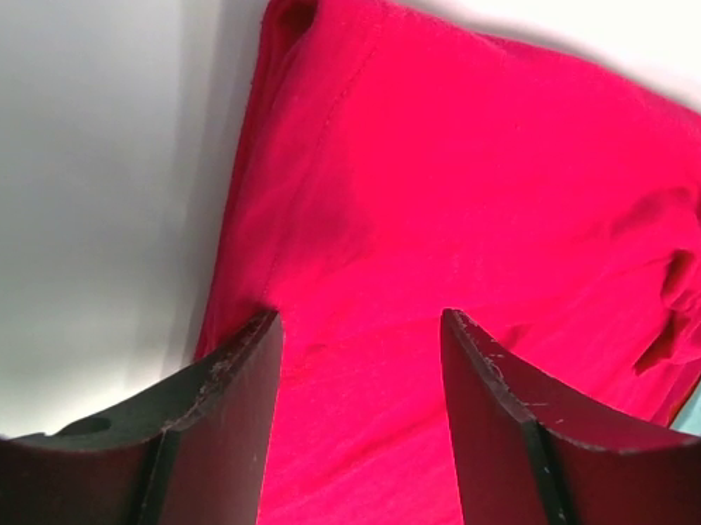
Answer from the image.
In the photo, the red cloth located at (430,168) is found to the right of the gripper.
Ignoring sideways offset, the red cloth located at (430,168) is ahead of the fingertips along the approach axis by thirty-four millimetres.
